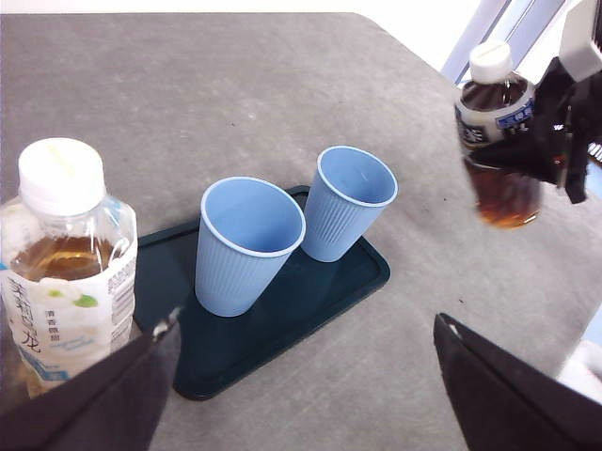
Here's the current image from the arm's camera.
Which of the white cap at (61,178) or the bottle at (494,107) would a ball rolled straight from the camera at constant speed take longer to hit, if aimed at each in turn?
The bottle.
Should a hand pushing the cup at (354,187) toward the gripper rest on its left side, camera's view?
No.
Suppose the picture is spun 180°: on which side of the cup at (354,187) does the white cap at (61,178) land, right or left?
Right.
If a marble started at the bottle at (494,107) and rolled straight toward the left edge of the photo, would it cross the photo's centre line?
Yes.
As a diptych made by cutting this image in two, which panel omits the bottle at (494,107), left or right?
Left.
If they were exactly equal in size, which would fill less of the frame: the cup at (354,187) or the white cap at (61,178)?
The cup.
